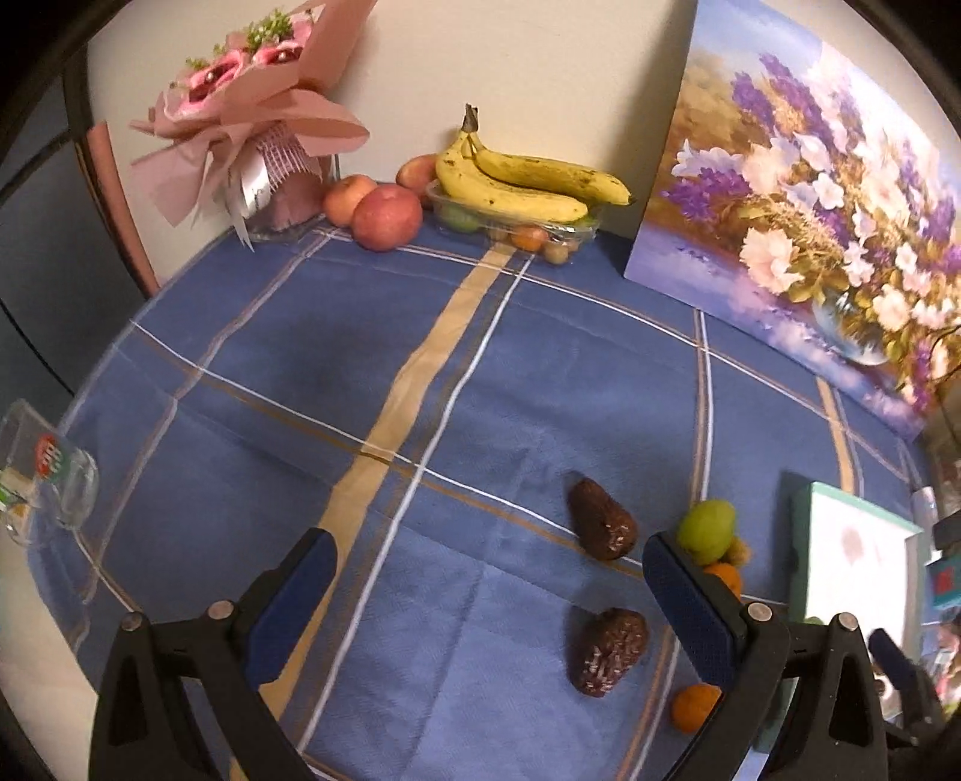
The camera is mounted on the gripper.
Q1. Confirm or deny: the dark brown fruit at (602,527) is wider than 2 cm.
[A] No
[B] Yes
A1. B

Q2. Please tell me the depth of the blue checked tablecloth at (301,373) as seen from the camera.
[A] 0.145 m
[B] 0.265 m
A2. B

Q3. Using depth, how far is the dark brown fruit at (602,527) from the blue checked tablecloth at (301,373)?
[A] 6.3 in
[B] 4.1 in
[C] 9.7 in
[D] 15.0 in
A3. C

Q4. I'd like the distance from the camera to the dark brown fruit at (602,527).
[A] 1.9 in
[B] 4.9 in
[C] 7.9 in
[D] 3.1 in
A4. C

